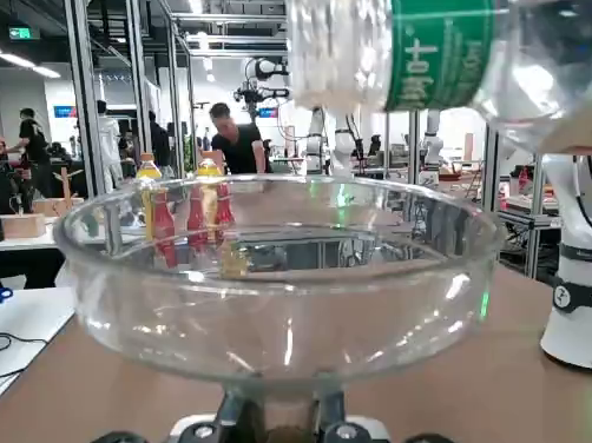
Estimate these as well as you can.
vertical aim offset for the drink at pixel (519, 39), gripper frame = 13.2 cm up
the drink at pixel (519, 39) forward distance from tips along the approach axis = 5.1 cm
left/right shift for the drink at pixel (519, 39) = 9.3 cm right
